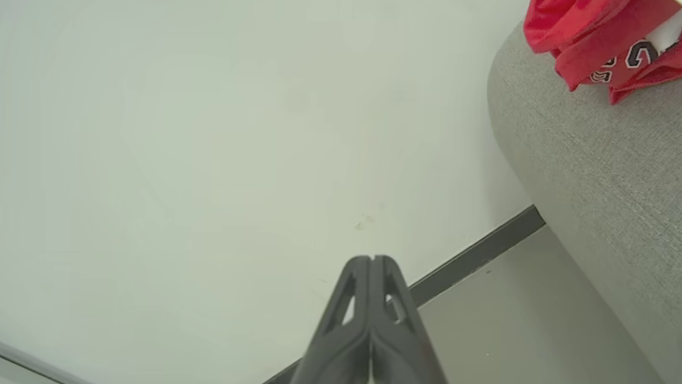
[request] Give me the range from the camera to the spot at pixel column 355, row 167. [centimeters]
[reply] 61.0 cm
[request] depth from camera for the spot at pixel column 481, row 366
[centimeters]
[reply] 57.8 cm
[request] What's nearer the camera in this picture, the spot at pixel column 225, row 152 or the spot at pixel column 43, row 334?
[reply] the spot at pixel column 225, row 152
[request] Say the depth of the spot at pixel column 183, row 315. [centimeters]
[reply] 74.5 cm
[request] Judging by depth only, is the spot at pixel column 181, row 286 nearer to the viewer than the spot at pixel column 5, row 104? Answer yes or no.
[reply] no
